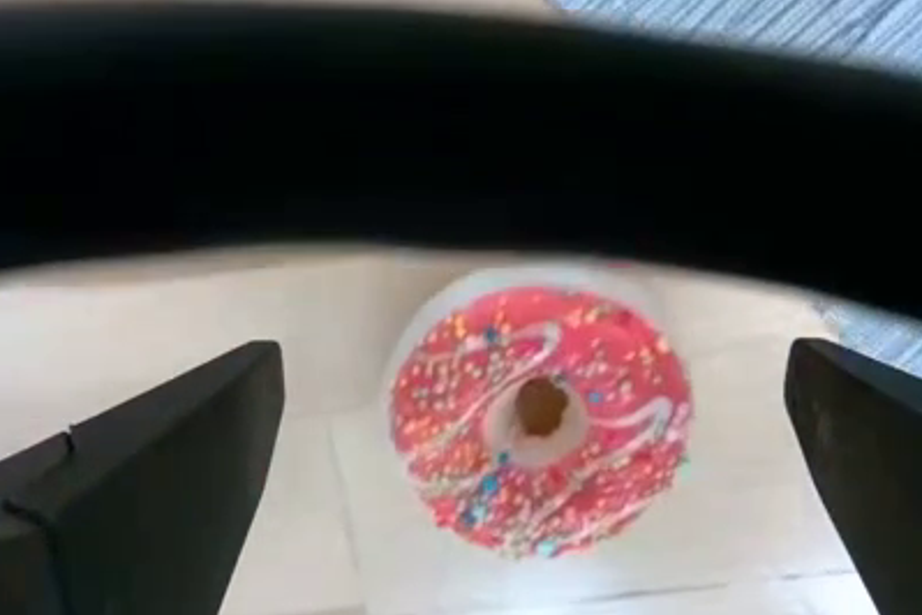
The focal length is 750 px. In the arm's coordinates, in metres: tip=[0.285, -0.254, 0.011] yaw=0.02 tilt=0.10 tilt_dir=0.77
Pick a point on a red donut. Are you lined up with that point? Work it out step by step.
Red donut: pixel (537, 417)
Spot straight below the gripper: (537, 358)
Error right in the image ≈ 0.001 m
Error up in the image ≈ -0.013 m
Image right, in the arm's axes = (cos(yaw), sin(yaw)) = (cos(0.02), sin(0.02)) = (1.000, 0.020)
Image up, in the arm's axes = (-sin(yaw), cos(yaw)) = (-0.020, 1.000)
Move = error right × image right + error up × image up = 0.001 × (1.000, 0.020) + (-0.013) × (-0.020, 1.000) = (0.001, -0.013) m
Goal = tip + move = (0.285, -0.254) + (0.001, -0.013) = (0.286, -0.267) m
Distance to move = √(0.001² + (-0.013)²) = 0.013 m
Lined up (within 0.02 m)? 0.013 < 0.02, so yes
